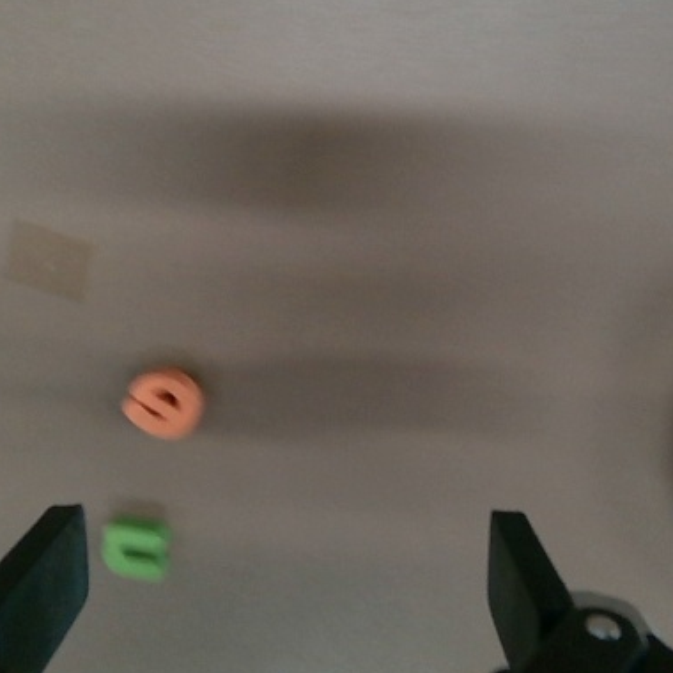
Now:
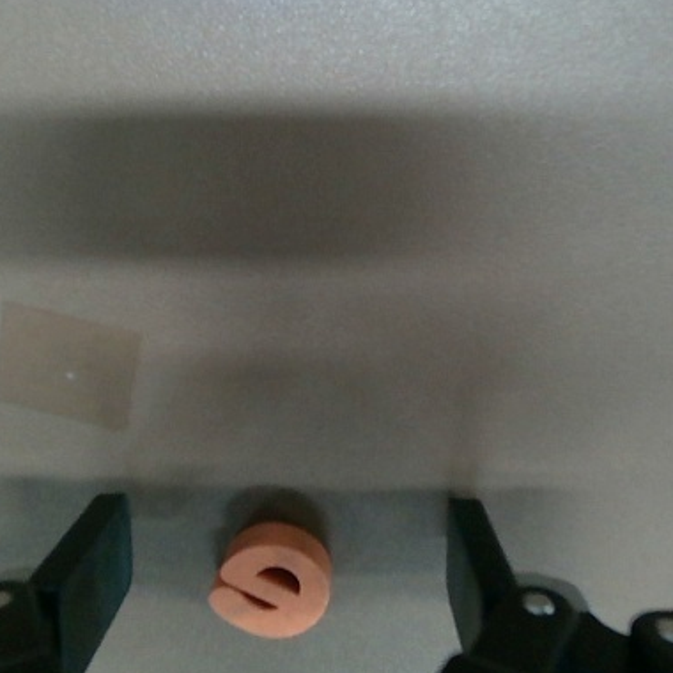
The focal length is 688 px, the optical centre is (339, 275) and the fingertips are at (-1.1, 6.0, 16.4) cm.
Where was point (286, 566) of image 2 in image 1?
[172, 391]
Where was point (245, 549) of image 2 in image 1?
[146, 379]
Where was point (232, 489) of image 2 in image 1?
[145, 345]
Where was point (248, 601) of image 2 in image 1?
[145, 410]
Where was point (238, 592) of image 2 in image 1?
[139, 404]
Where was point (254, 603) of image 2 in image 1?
[149, 412]
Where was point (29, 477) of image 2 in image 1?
[22, 327]
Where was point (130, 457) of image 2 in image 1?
[83, 319]
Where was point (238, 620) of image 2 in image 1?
[137, 421]
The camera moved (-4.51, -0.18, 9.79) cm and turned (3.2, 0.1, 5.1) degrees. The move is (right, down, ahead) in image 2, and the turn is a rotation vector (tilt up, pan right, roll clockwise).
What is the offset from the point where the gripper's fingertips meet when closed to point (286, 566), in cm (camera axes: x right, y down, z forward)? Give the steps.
In image 1: (172, 391)
Lens distortion: small
Corrected for the turn = (172, 391) rotated by (-3.2, -0.1, -5.1) degrees = (182, 446)
Shift in y = 446 − 566 = -120 px
Pixels from centre = 446 − 275 = 171 px
Depth = (focal length × move down − pixels from centre × move ahead) ÷ shift = (688 × (-0.18) − 171 × 9.79) ÷ (-120) = (-123.84 − 1674.09) ÷ (-120) = -1797.93 ÷ (-120) = 15.0 cm
Right of the camera = (x − centre x) × depth ÷ focal length = (286 − 339) × 15.0 ÷ 688 = -1.2 cm
Down from the camera = (y − centre y) × depth ÷ focal length = (566 − 275) × 15.0 ÷ 688 = 6.3 cm
From the fingertips = (right, down, depth) − fingertips = (-1.2, 6.3, 15.0) − (-1.1, 6.0, 16.4) = (-0.1, 0.3, -1.4) cm
Between the fingers? yes
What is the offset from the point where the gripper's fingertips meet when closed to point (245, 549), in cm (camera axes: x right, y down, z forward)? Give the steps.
In image 1: (146, 379)
Lens distortion: small
Corrected for the turn = (146, 379) rotated by (-3.2, -0.1, -5.1) degrees = (154, 436)
Shift in y = 436 − 549 = -113 px
Pixels from centre = 436 − 275 = 161 px
Depth = (focal length × move down − pixels from centre × move ahead) ÷ shift = (688 × (-0.18) − 161 × 9.79) ÷ (-113) = (-123.84 − 1576.19) ÷ (-113) = -1700.03 ÷ (-113) = 15.0 cm
Right of the camera = (x − centre x) × depth ÷ focal length = (245 − 339) × 15.0 ÷ 688 = -2.0 cm
Down from the camera = (y − centre y) × depth ÷ focal length = (549 − 275) × 15.0 ÷ 688 = 6.0 cm
From the fingertips = (right, down, depth) − fingertips = (-2.0, 6.0, 15.0) − (-1.1, 6.0, 16.4) = (-0.9, 0.0, -1.4) cm
Between the fingers? yes
